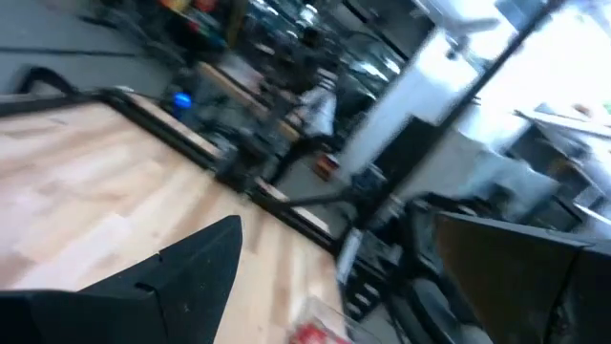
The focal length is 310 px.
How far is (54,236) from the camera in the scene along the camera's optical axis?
40.6 cm

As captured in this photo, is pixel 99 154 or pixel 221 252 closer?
pixel 221 252

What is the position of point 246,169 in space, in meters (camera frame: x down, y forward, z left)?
(-0.015, 0.816, 0.162)

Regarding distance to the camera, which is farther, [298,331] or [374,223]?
[374,223]

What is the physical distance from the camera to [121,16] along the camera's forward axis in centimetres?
359.3

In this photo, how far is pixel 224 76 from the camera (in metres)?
2.044

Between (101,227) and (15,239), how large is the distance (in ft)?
0.334

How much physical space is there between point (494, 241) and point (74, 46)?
3476mm

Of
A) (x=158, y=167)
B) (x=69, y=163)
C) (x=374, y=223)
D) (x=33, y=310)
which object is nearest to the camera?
(x=33, y=310)

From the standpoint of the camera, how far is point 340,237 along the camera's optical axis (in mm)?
963

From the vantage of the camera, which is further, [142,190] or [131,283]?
[142,190]

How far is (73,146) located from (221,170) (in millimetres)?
335

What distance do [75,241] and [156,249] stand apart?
11.3cm

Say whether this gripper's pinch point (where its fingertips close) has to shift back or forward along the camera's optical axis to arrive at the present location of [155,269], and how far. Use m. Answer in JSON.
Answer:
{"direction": "back", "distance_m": 0.041}

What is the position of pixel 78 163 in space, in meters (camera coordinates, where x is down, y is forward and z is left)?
(-0.020, 0.531, 0.398)

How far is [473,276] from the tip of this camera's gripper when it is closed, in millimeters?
44

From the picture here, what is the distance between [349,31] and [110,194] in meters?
3.832

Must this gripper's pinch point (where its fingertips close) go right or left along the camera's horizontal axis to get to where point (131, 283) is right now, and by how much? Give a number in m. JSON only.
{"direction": "left", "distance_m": 0.046}

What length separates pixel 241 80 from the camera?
7.059 feet

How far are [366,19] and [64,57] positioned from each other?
10.289 feet

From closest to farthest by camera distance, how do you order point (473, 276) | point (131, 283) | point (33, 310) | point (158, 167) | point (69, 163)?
point (33, 310), point (131, 283), point (473, 276), point (69, 163), point (158, 167)

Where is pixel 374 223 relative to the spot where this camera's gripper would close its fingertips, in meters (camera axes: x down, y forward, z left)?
(0.127, 0.842, -0.194)

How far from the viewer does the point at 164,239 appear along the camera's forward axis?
1.753 feet

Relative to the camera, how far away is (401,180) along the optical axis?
2.954 feet

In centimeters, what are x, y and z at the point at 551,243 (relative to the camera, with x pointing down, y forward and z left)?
(1.5, 6.7, -5.4)

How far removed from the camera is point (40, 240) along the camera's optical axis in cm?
39.0

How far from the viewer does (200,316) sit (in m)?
0.078
